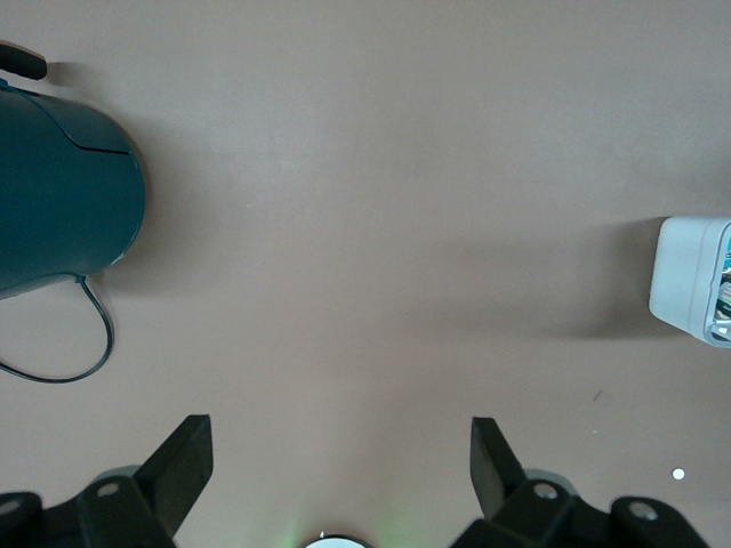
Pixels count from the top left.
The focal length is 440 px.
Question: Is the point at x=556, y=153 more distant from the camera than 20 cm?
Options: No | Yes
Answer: Yes

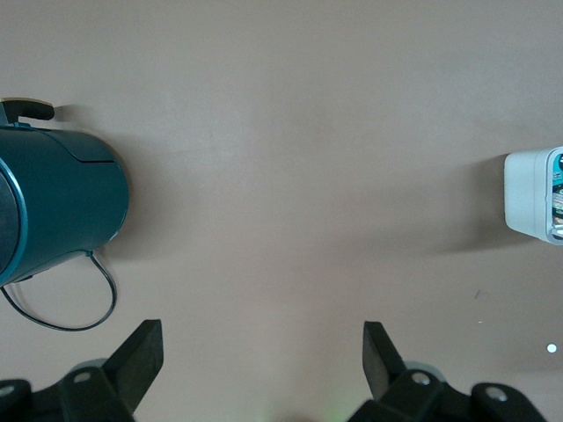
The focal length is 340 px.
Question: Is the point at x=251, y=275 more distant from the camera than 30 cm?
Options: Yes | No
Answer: Yes

